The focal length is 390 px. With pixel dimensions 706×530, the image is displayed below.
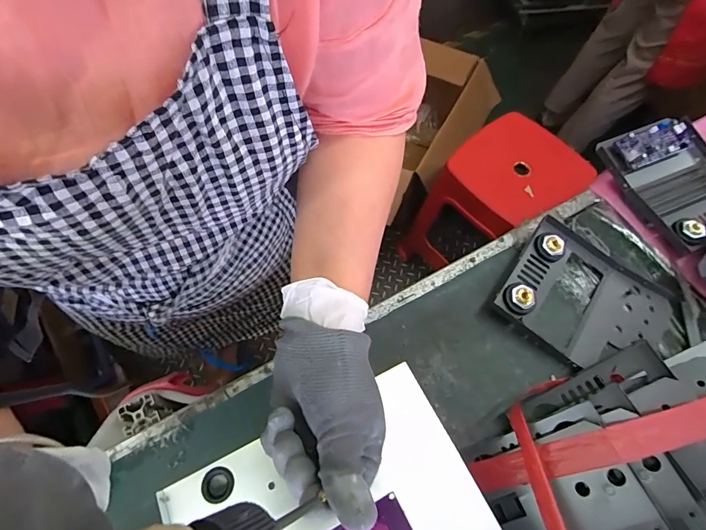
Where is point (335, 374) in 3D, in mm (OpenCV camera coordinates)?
(-11, 68, 243)

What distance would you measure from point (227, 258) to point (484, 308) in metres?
0.306

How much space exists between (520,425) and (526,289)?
0.167 metres

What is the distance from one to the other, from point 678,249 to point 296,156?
511mm

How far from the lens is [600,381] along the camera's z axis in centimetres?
39.2

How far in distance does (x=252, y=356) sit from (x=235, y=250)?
89.0 cm

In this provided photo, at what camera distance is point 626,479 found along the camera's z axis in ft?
1.058

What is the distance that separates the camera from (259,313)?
1.989 ft

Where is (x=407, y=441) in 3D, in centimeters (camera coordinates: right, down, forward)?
(4.8, 15.5, 34.4)

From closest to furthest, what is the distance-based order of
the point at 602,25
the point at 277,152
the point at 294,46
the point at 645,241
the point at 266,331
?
the point at 294,46, the point at 277,152, the point at 645,241, the point at 266,331, the point at 602,25

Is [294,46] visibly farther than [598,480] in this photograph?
No

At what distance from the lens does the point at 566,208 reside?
1.814 ft

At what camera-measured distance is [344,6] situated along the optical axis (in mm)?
200

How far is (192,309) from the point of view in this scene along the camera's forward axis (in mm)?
422

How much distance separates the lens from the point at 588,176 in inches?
36.76

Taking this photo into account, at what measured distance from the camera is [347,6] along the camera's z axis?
0.657ft

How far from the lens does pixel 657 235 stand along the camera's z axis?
517mm

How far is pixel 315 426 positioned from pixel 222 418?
0.238m

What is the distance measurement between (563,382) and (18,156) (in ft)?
1.525

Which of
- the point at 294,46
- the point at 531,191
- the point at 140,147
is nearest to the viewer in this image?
the point at 140,147

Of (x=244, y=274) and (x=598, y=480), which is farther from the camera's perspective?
(x=244, y=274)

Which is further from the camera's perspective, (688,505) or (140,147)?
(688,505)

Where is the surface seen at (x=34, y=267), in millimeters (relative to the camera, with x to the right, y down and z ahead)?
(-173, 1, 213)
